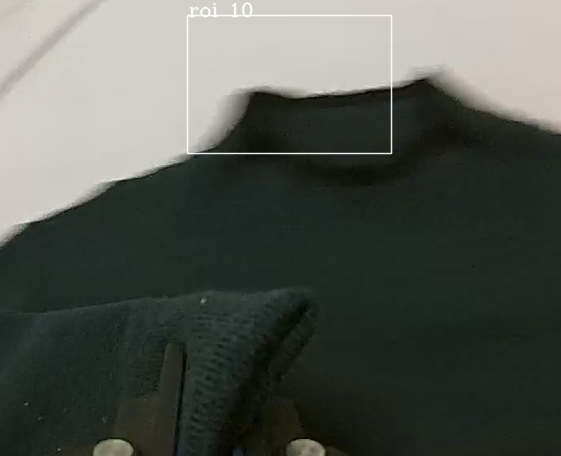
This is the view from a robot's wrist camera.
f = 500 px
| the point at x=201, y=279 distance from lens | 21.5cm |
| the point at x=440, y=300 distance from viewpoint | 16.8cm |
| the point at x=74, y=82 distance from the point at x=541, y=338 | 36.8cm |
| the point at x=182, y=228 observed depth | 23.4cm |
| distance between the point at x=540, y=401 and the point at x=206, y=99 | 23.6cm |
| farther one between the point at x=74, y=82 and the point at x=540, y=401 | the point at x=74, y=82 |
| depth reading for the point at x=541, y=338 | 14.4cm |
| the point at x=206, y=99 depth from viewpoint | 28.6cm |
